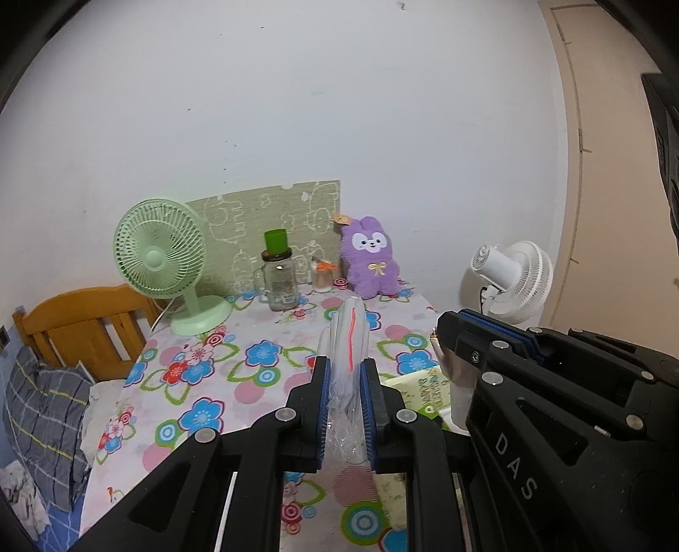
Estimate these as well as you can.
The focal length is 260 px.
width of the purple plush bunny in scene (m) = 0.117
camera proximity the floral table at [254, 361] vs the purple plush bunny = floral table
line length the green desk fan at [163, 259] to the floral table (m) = 0.264
